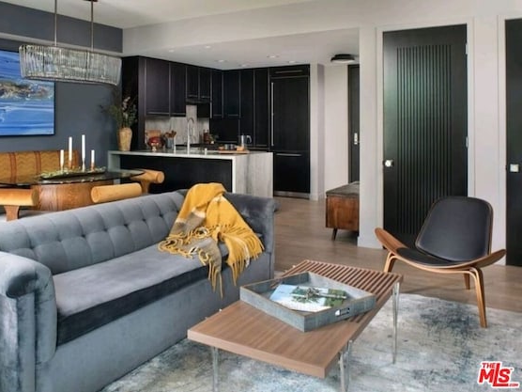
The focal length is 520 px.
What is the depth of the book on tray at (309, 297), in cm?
236.7
